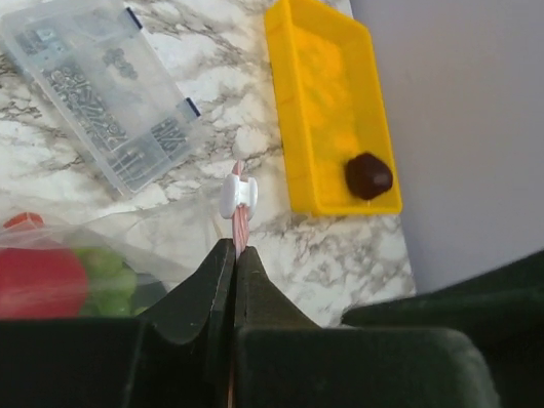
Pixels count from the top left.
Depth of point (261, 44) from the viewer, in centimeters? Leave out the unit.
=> 65.7
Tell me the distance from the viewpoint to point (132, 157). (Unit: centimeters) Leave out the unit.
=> 43.5
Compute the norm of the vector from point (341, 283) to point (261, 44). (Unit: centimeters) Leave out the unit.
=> 41.7
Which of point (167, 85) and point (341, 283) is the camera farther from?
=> point (341, 283)
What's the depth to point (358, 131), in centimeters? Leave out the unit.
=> 79.6
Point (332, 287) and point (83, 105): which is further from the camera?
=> point (332, 287)
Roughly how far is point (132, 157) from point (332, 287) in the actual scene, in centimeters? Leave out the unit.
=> 38.4
